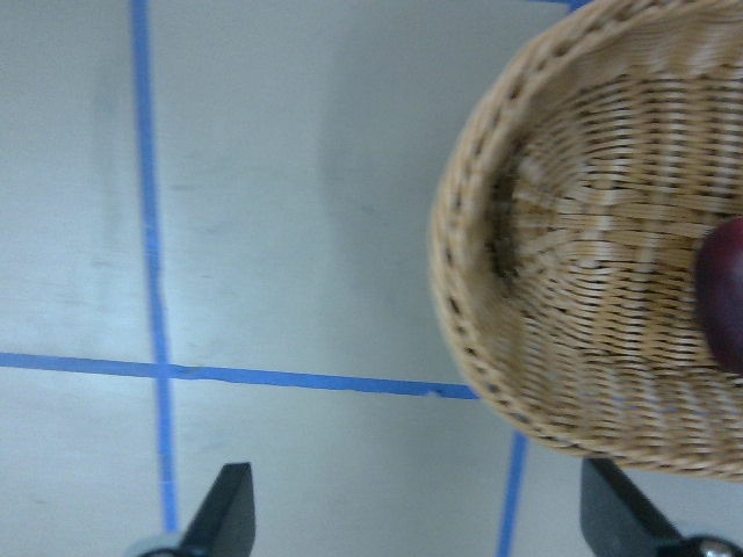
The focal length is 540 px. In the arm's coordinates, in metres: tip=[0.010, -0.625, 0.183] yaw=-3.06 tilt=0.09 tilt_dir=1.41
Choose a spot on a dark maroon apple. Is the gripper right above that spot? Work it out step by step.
Dark maroon apple: at (718, 273)
Going straight down, the gripper lands at: (399, 312)
Gap right in the picture ≈ 0.155 m
Gap up in the picture ≈ 0.034 m
Picture right, in the arm's axes = (cos(yaw), sin(yaw)) = (cos(-3.06), sin(-3.06)) = (-0.997, -0.082)
Picture up, in the arm's axes = (-sin(yaw), cos(yaw)) = (0.082, -0.997)
Move = gap right × picture right + gap up × picture up = 0.155 × (-0.997, -0.082) + 0.034 × (0.082, -0.997) = (-0.152, -0.047) m
Target = tip + move = (0.010, -0.625) + (-0.152, -0.047) = (-0.142, -0.672) m
Distance to move = √((-0.152)² + (-0.047)²) = 0.159 m
Lined up (within 0.02 m)? 0.159 ≥ 0.02, so no
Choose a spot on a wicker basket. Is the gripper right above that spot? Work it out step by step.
Wicker basket: at (594, 168)
Going straight down, the gripper lands at: (399, 312)
Gap right in the picture ≈ 0.112 m
Gap up in the picture ≈ 0.085 m
Picture right, in the arm's axes = (cos(yaw), sin(yaw)) = (cos(-3.06), sin(-3.06)) = (-0.997, -0.082)
Picture up, in the arm's axes = (-sin(yaw), cos(yaw)) = (0.082, -0.997)
Move = gap right × picture right + gap up × picture up = 0.112 × (-0.997, -0.082) + 0.085 × (0.082, -0.997) = (-0.105, -0.094) m
Target = tip + move = (0.010, -0.625) + (-0.105, -0.094) = (-0.095, -0.719) m
Distance to move = √((-0.105)² + (-0.094)²) = 0.141 m
Lined up (within 0.02 m)? 0.141 ≥ 0.02, so no
